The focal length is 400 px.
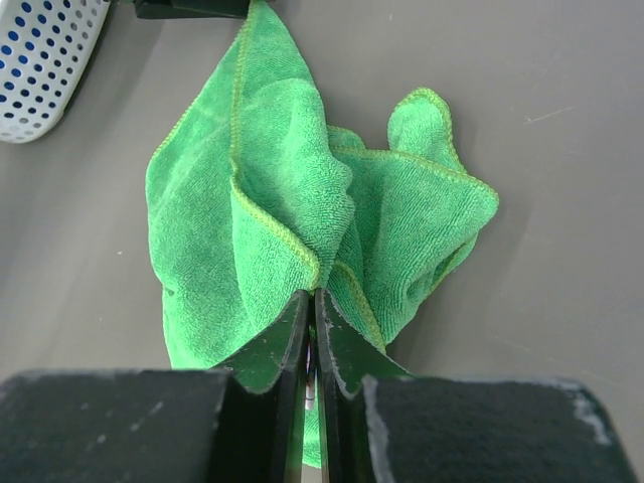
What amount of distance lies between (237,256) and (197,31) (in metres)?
0.226

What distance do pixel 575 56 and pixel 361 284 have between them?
16.6 cm

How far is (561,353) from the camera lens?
183 millimetres

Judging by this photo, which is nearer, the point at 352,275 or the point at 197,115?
the point at 352,275

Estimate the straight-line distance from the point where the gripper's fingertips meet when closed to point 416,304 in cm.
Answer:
5.5

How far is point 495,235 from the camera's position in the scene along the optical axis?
202mm

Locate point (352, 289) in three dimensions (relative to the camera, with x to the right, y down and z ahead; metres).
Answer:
(0.013, 0.019, 0.168)

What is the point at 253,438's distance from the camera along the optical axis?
4.5 centimetres

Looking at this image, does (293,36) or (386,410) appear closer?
(386,410)

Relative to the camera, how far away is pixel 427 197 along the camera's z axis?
0.601ft

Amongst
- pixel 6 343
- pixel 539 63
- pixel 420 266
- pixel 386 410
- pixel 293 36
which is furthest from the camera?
pixel 6 343

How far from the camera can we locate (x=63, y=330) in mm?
309

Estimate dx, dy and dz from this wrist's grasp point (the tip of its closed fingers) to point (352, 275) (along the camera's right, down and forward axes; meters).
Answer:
(0.017, -0.007, 0.021)

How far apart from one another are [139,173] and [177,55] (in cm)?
10.1

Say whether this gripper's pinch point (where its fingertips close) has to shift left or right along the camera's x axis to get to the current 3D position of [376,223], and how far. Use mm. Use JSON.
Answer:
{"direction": "right", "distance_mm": 31}

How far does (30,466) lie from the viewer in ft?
0.095

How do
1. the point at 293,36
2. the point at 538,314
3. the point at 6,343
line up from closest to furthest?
1. the point at 538,314
2. the point at 293,36
3. the point at 6,343

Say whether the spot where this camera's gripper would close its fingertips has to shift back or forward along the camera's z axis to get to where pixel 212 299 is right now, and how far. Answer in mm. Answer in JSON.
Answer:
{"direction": "forward", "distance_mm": 55}

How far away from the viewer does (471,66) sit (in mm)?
224

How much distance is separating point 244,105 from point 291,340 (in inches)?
7.48

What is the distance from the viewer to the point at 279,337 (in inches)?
3.78

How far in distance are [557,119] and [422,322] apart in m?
0.127

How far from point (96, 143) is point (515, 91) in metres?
0.324

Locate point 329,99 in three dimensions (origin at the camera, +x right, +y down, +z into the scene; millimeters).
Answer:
(5, -94, 255)

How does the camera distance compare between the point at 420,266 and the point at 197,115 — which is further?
the point at 197,115

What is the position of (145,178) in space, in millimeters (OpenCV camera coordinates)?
(-137, -52, 305)

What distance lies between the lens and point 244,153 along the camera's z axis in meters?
0.225
